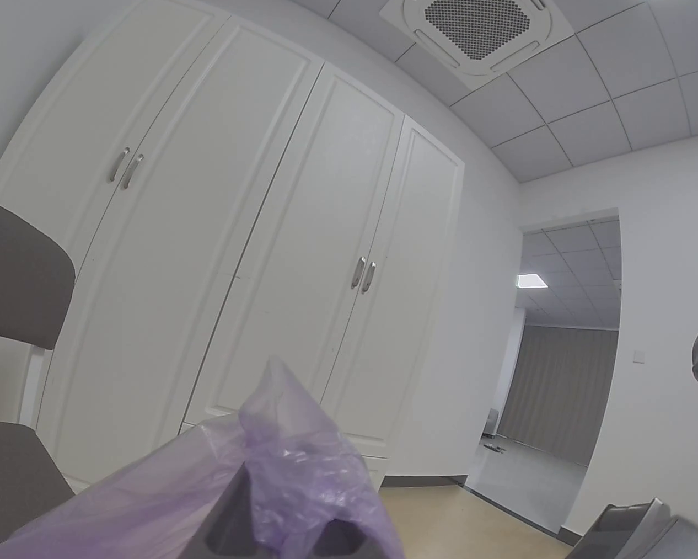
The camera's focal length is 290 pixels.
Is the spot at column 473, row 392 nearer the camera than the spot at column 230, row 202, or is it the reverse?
The spot at column 230, row 202.
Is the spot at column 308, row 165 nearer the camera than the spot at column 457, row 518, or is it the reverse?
The spot at column 308, row 165.
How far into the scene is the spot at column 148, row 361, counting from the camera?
60.2 cm.
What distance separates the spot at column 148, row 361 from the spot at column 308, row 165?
76.0 cm.
